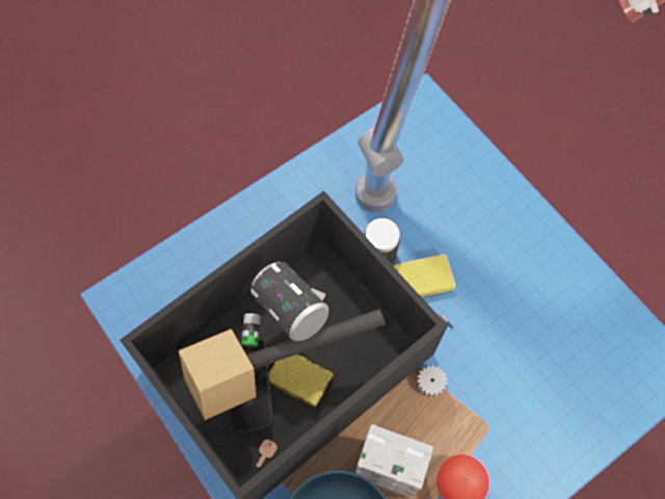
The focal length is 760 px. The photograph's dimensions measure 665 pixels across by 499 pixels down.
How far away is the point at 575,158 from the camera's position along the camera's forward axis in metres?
2.263

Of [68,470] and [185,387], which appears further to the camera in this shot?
[68,470]

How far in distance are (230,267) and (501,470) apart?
55.1 cm

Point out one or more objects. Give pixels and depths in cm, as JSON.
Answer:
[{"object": "box", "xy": [218, 373], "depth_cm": 110.3}, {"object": "sponge", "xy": [300, 379], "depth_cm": 126.2}, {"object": "gear", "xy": [430, 386], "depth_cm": 127.2}, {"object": "key", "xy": [266, 450], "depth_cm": 125.0}]

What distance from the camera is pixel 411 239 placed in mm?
1402

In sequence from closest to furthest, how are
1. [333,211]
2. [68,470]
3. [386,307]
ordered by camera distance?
[333,211]
[386,307]
[68,470]

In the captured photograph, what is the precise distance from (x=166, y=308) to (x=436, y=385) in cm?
46.2

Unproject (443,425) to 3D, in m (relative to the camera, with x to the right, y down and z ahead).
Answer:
(0.185, 0.294, 1.271)

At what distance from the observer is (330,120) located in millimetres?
2312

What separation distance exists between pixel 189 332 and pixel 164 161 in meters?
1.073

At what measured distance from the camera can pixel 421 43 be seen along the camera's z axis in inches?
39.83

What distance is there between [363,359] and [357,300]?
0.106 metres

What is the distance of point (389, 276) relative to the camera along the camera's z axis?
120.8cm

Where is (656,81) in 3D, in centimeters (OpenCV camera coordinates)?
(100.6, -52.2, 236.9)

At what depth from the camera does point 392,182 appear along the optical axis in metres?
1.408

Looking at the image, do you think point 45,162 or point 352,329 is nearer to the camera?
point 352,329

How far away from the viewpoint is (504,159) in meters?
1.467

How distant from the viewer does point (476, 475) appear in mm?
1169
